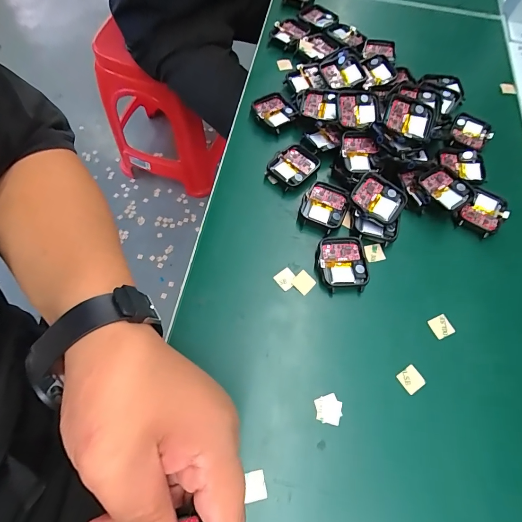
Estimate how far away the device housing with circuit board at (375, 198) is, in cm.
28.2
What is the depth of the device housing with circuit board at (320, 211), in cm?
28.6
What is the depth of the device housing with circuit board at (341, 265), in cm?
26.6
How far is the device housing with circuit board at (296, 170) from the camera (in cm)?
30.4
